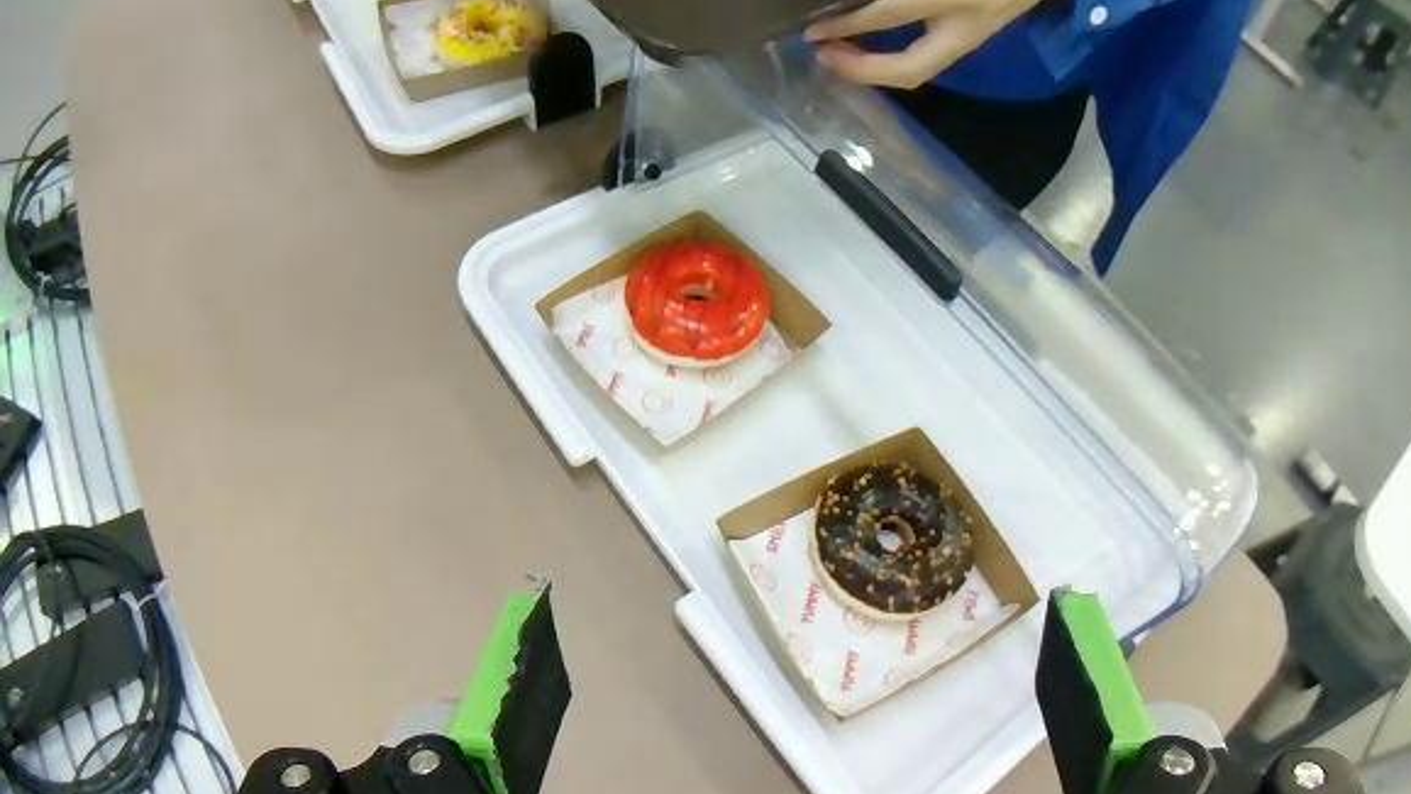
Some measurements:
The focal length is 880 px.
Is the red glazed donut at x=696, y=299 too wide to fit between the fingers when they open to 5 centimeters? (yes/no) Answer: Yes.
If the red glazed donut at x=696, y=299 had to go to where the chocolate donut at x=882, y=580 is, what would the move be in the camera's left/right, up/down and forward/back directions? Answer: Right: 10.8 centimeters, down: 15.8 centimeters and back: 8.8 centimeters.
